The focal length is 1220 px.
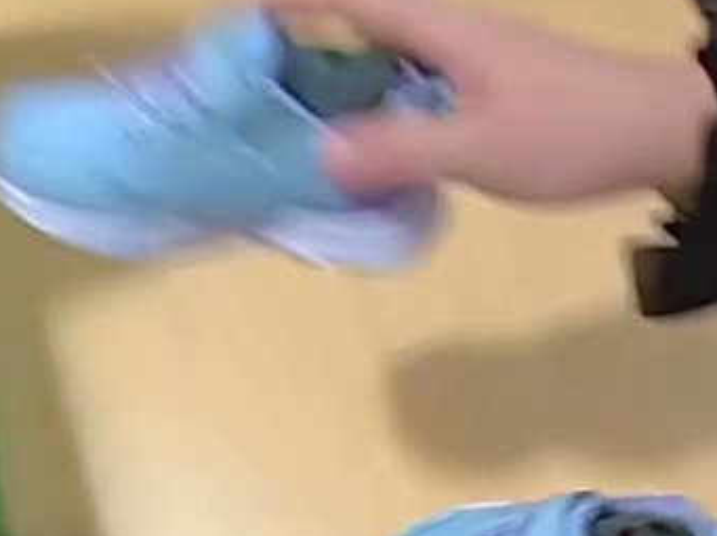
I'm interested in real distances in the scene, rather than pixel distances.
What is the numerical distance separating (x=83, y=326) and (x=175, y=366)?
0.173ft

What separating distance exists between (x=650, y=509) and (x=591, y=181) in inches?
7.95

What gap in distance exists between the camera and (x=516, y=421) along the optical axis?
63.3 cm

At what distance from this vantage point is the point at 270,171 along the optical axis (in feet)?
1.43

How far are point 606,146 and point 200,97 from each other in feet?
0.46

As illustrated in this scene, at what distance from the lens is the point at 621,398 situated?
0.64 meters

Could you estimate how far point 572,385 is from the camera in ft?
2.09

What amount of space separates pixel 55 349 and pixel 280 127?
0.28m

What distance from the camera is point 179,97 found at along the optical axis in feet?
1.40

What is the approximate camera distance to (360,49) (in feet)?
1.46

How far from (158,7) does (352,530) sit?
38.5 centimetres

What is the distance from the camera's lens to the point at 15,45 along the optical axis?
0.83 metres

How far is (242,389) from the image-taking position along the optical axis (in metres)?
0.66

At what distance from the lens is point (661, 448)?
0.62 m

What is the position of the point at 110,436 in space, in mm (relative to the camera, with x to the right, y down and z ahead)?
(-129, 88, 657)

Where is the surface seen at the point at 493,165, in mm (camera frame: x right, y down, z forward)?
(47, -36, 426)

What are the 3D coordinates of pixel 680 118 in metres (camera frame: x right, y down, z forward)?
(0.112, -0.052, 0.417)
